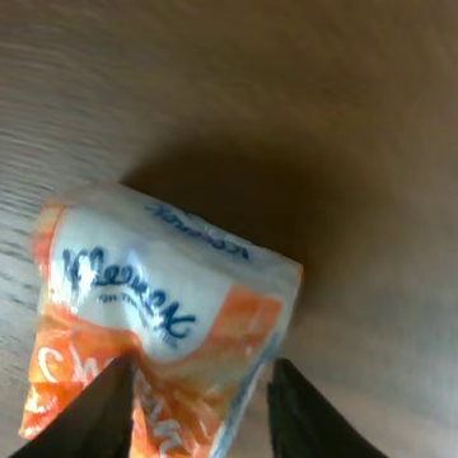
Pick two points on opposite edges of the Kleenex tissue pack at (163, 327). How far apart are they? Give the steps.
Physical size ≈ 5.2 cm
Edges: (39, 305), (276, 348)
Size in pixels = √((276 - 39)² + (348 - 305)²) = 241 px
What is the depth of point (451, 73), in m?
0.075
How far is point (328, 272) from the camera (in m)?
0.095
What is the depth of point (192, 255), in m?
0.079
